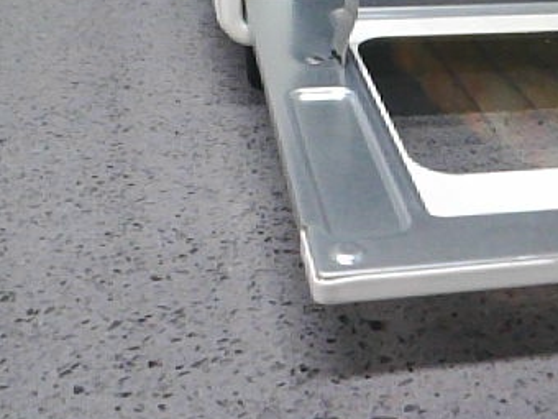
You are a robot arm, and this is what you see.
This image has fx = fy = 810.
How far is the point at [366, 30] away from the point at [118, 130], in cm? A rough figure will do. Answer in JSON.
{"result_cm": 10}
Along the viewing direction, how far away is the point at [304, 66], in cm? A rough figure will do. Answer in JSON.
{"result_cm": 25}
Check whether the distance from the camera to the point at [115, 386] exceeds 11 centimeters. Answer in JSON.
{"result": true}
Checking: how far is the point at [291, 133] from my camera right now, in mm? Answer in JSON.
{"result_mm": 218}
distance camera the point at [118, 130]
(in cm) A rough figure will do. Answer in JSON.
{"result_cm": 30}
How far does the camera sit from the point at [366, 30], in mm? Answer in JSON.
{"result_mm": 279}
